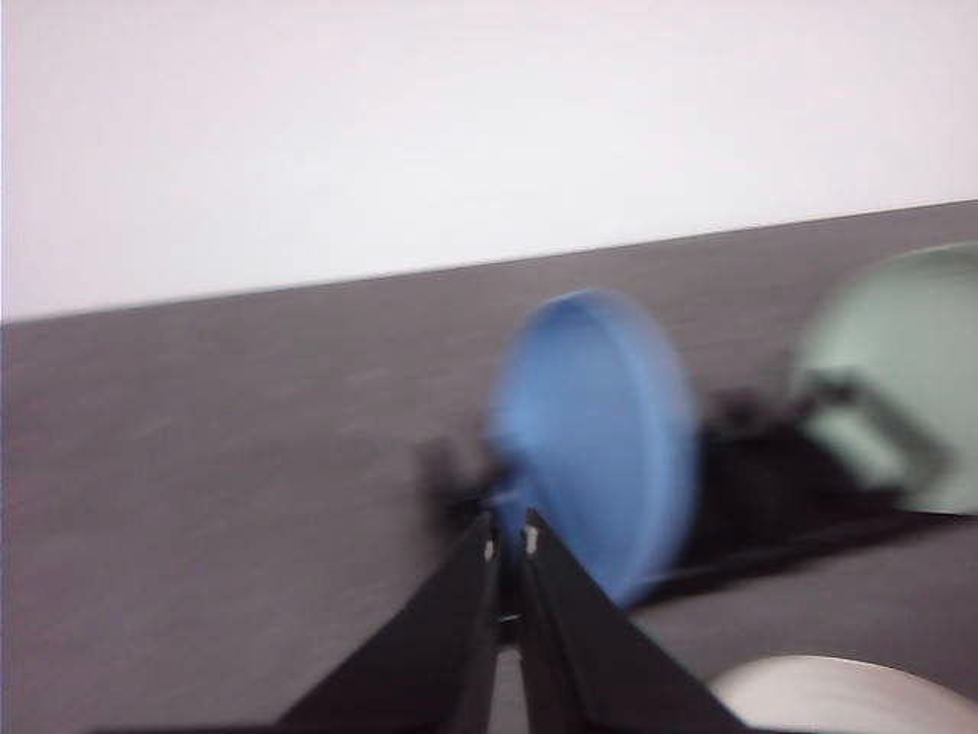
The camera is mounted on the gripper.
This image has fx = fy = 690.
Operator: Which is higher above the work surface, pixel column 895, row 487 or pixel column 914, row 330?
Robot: pixel column 914, row 330
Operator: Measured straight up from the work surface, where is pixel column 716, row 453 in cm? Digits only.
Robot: 2.3
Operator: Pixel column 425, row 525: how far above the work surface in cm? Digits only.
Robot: 0.0
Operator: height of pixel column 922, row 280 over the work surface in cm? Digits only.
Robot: 13.3
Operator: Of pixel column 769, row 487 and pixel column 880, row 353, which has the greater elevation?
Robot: pixel column 880, row 353
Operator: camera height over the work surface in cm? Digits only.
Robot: 41.1
